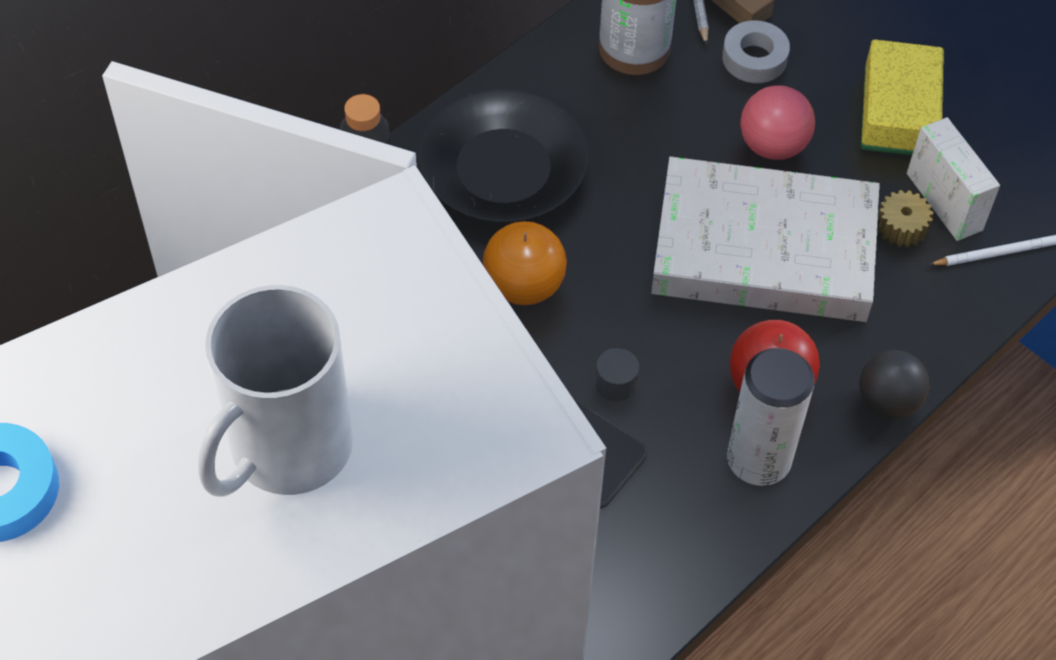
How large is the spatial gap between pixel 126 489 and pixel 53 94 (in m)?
0.742

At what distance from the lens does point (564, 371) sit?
152.5 cm

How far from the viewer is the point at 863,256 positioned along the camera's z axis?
1.556 metres

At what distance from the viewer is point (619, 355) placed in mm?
1502

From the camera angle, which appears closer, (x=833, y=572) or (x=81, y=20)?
(x=81, y=20)

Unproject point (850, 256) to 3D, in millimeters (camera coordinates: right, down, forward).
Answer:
(278, -64, 1557)

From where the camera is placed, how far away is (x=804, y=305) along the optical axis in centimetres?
155.1

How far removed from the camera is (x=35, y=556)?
105.6 cm

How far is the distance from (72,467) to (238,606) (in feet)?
0.462

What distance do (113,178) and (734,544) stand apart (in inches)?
31.53

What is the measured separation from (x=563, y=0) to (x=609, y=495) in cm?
102.3

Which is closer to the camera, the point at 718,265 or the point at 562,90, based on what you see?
the point at 718,265

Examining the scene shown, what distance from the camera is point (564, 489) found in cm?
110.8

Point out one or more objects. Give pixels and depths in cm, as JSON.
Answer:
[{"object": "book", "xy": [767, 239], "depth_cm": 156.5}]

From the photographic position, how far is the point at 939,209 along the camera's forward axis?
161.4 cm

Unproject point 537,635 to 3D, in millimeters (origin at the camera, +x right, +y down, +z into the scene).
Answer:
(7, 216, 1276)

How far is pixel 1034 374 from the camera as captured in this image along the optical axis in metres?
2.370

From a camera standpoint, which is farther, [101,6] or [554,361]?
[101,6]
